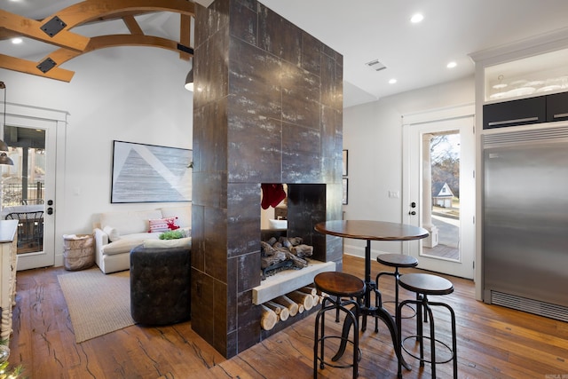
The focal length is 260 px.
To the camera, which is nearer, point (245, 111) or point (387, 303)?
point (245, 111)

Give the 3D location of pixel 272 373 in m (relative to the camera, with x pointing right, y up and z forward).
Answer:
(-0.09, -1.30, 1.84)

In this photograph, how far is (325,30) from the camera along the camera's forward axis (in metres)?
2.77

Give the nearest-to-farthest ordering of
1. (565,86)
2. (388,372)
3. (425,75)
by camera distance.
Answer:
1. (388,372)
2. (565,86)
3. (425,75)

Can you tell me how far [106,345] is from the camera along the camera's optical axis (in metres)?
2.15

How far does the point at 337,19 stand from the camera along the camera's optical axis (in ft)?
8.46

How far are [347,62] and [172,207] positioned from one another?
4.35 meters

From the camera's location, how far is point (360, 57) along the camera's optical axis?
3328mm

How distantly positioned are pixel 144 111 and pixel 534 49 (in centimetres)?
592

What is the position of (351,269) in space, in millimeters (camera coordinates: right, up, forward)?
(1107, -1302, 4227)

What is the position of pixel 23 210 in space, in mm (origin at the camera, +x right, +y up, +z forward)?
(-4030, -330, 4012)

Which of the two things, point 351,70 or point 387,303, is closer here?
point 387,303

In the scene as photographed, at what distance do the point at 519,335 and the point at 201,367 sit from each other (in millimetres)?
2786

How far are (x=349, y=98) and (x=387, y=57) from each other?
1434 millimetres

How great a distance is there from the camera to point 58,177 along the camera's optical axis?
13.8 feet

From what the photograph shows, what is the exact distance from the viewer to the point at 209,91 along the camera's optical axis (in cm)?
221

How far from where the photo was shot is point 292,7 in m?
2.40

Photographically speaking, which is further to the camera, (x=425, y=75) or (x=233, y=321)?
(x=425, y=75)

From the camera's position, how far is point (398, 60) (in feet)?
11.1

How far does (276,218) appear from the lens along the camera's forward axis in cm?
638

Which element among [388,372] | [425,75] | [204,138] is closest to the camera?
[388,372]

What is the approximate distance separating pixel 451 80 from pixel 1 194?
6.94 metres

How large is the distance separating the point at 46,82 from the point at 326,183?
465 centimetres
